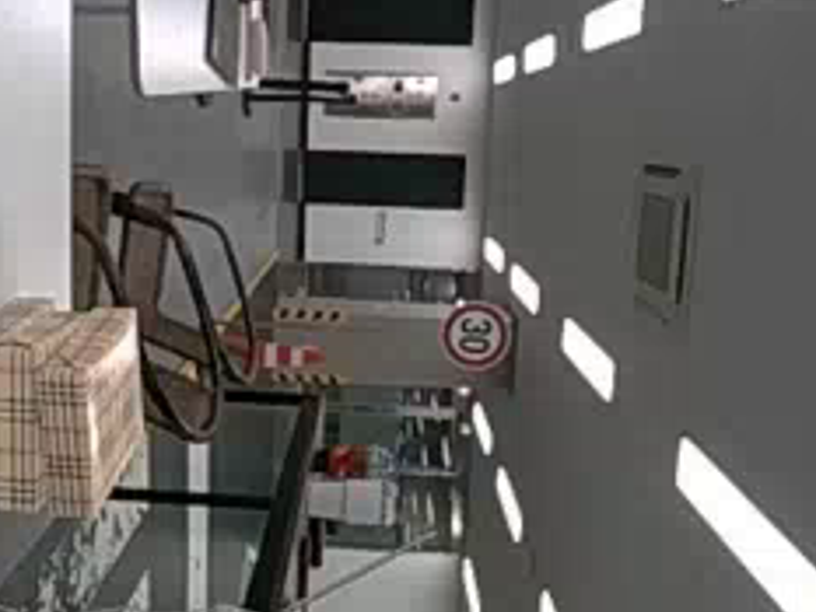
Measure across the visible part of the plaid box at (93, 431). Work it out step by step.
Actual span ≈ 12.4 cm
Edges: (86, 317), (98, 509)
Span in pixels = √((98 − 86)² + (509 − 317)²) = 192 px
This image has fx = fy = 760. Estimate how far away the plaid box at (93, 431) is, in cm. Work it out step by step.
Depth = focal length × actual span / span in pixels = 760 × 12.4 / 192 = 49.1 cm
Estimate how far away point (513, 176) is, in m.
8.18
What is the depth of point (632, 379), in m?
4.61
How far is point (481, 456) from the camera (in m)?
9.13
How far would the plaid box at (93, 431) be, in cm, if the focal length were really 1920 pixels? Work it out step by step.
Depth = focal length × actual span / span in pixels = 1920 × 12.4 / 192 = 124.0 cm
